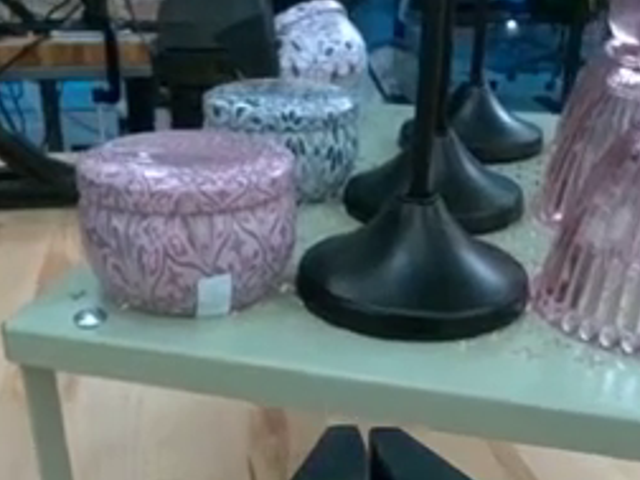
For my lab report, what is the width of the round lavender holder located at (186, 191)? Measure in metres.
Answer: My estimate is 0.058 metres.
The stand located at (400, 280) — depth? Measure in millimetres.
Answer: Maybe 224 millimetres.
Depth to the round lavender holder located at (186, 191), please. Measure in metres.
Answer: About 0.214 metres from the camera.
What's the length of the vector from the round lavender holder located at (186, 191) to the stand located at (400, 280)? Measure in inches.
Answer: Roughly 2.4 inches.
